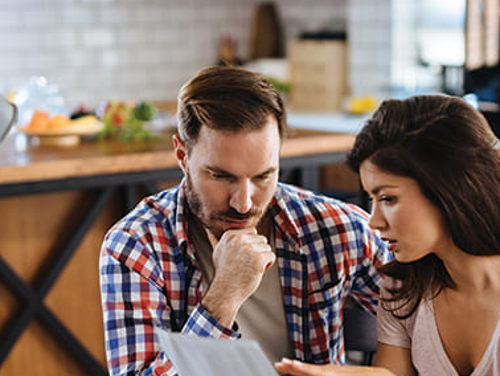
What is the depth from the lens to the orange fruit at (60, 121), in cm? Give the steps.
Opposite edges: (48, 122), (70, 122)
Actual size across the view ≈ 8.7 cm
Size in pixels = 70 − 48 = 22 px
Focal length ≈ 990 px
Distance from the camera = focal length × actual size ÷ size in pixels = 990 × 8.7 ÷ 22 = 391.5 cm
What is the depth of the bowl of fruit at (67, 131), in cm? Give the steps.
Opposite edges: (24, 126), (99, 132)
Actual size across the view ≈ 30.7 cm
Size in pixels = √((99 − 24)² + (132 − 126)²) = 75 px
Distance from the camera = focal length × actual size ÷ size in pixels = 990 × 30.7 ÷ 75 = 405.2 cm
